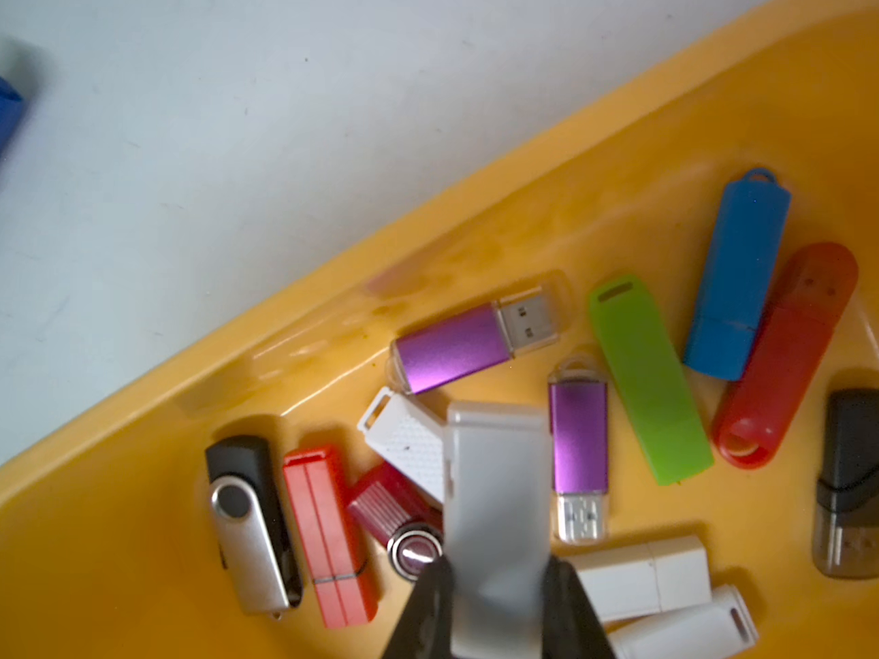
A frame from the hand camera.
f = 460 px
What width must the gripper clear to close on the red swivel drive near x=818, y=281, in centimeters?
1.7 cm
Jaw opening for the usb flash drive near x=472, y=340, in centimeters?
1.6 cm
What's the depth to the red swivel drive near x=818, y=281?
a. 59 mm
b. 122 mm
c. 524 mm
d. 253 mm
b. 122 mm
